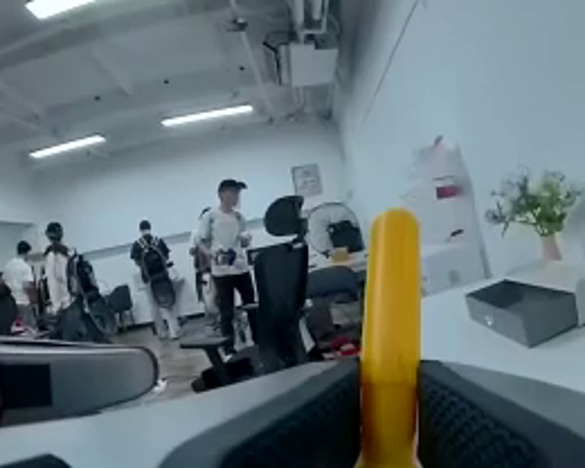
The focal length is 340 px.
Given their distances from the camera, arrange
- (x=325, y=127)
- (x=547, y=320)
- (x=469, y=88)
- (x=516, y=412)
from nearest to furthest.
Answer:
(x=516, y=412), (x=547, y=320), (x=469, y=88), (x=325, y=127)

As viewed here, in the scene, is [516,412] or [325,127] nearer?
[516,412]

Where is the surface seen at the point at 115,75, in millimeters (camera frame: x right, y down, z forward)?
(-2422, -2005, 4260)

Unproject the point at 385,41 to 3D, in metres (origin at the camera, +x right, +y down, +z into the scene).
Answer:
(0.614, -1.390, 2.174)

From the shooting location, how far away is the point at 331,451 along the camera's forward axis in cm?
9.6

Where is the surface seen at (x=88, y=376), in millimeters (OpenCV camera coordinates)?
(-94, 64, 149)

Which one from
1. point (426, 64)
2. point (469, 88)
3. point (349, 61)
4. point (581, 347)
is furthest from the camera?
point (349, 61)

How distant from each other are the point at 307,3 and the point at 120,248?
5039mm

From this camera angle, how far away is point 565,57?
25.57 inches

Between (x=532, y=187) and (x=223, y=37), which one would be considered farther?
(x=223, y=37)

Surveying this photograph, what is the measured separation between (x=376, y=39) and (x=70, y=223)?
19.598ft

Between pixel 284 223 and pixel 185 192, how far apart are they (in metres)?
4.541

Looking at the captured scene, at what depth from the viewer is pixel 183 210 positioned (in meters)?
5.754

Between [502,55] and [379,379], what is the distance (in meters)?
1.259

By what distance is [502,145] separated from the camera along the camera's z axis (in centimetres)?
107.7

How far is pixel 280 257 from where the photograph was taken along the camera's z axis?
1565mm

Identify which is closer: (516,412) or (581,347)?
(516,412)

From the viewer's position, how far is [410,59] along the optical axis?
179.4cm

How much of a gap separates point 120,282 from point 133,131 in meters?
2.523

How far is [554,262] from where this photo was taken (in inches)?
26.24

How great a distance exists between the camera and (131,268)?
5959 millimetres

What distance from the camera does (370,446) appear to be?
4.05 inches

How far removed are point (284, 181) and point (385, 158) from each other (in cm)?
284.4
